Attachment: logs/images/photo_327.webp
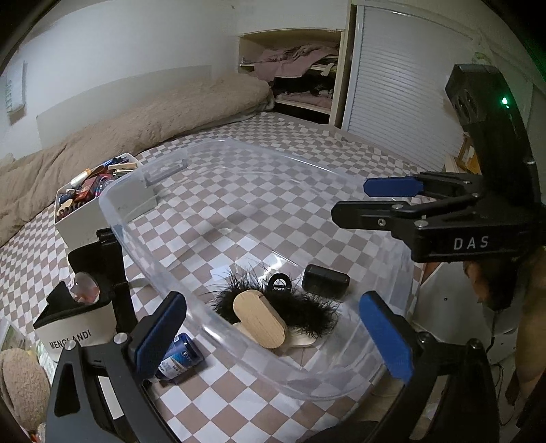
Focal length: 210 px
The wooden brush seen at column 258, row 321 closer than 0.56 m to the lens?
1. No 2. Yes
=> 2. Yes
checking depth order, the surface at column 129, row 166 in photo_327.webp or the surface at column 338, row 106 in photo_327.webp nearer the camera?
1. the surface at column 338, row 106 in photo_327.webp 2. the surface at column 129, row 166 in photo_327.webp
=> 2. the surface at column 129, row 166 in photo_327.webp
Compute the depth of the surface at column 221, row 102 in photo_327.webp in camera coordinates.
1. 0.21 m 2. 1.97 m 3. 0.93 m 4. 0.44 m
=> 3. 0.93 m
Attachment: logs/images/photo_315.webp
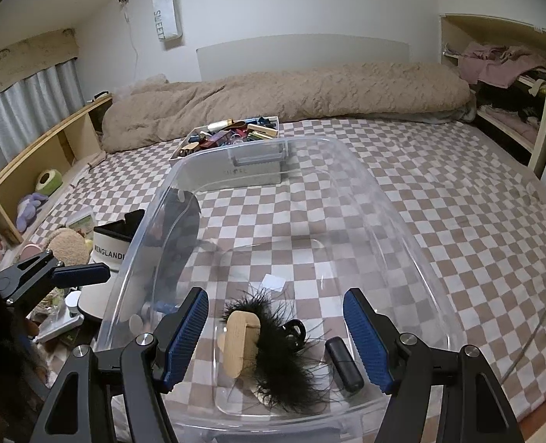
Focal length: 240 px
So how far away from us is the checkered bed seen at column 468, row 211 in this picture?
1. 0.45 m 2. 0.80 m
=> 1. 0.45 m
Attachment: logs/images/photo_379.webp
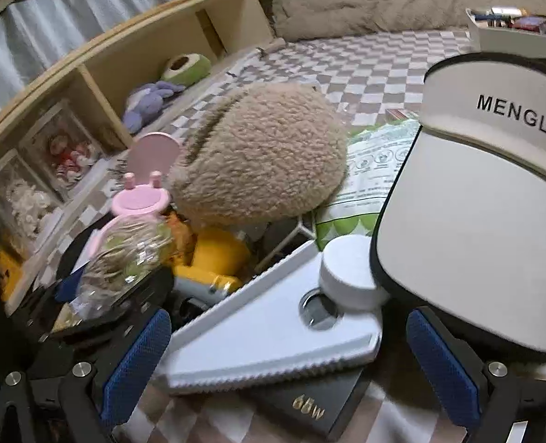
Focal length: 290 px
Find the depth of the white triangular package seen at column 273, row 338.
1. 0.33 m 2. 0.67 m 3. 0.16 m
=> 3. 0.16 m
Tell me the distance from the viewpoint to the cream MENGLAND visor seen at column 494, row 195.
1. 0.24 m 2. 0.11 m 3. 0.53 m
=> 2. 0.11 m
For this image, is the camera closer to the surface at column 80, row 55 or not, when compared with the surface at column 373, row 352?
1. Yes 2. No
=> 2. No
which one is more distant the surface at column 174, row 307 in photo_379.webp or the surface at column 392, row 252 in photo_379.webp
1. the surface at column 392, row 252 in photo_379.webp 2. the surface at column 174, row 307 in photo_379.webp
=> 2. the surface at column 174, row 307 in photo_379.webp
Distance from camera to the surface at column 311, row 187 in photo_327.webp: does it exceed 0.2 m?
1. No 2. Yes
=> 2. Yes
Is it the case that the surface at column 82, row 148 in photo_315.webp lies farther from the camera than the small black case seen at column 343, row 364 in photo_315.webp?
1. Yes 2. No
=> 1. Yes
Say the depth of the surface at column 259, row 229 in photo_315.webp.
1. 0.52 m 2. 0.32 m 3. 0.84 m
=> 1. 0.52 m
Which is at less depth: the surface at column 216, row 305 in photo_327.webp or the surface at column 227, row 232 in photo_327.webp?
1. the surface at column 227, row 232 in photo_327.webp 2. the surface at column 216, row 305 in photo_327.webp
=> 2. the surface at column 216, row 305 in photo_327.webp
